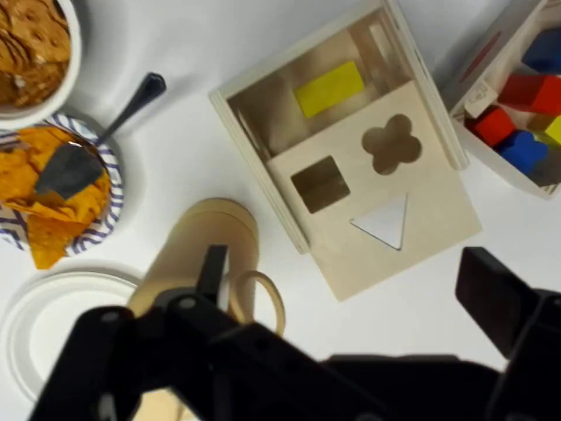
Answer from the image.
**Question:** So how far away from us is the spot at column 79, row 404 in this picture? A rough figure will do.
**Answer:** 0.08 m

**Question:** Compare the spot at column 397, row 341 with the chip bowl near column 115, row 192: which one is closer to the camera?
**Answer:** the chip bowl near column 115, row 192

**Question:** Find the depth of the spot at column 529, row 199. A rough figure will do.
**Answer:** 0.48 m

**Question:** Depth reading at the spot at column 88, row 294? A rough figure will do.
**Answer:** 0.49 m

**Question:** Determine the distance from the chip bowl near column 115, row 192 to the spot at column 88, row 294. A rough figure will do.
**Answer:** 0.15 m

